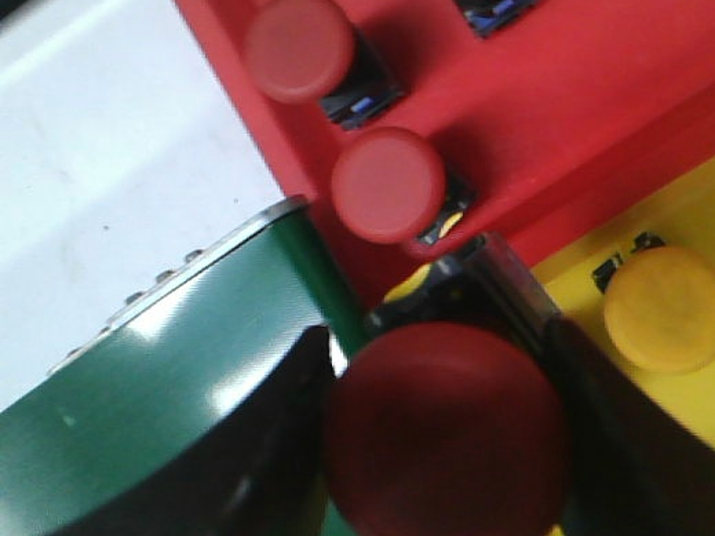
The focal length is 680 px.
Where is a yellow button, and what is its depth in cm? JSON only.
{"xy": [668, 309], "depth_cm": 20.8}
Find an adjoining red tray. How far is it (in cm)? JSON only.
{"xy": [706, 3], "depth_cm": 28.0}
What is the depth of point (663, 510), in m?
0.06
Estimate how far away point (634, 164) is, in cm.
25.4
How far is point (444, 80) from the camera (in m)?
0.30
